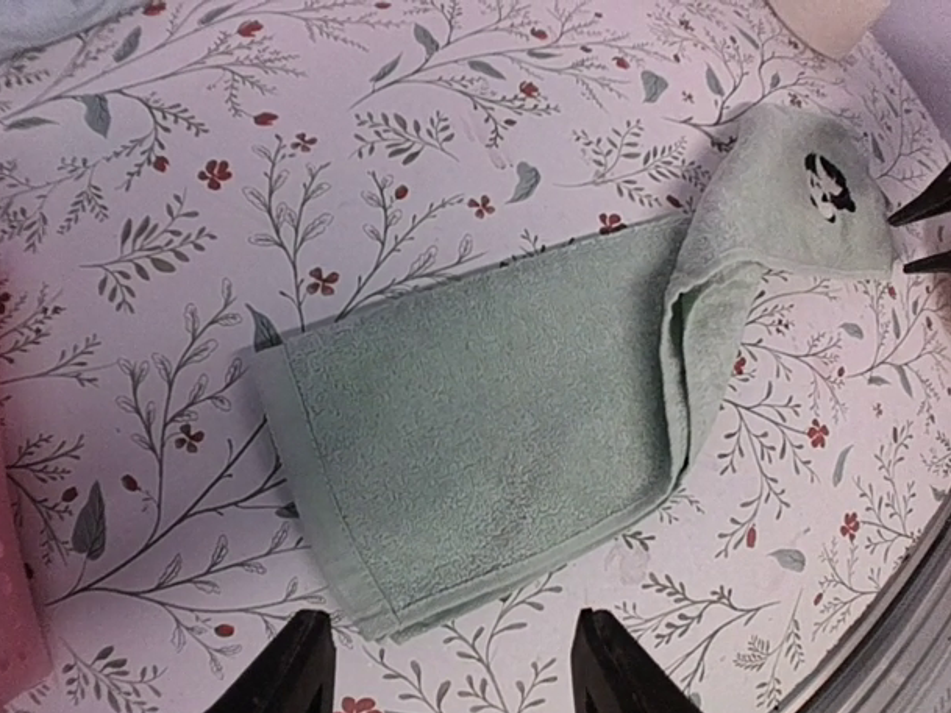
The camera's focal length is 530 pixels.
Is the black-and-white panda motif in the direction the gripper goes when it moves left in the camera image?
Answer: No
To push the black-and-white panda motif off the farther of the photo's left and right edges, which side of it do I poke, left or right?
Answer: Right
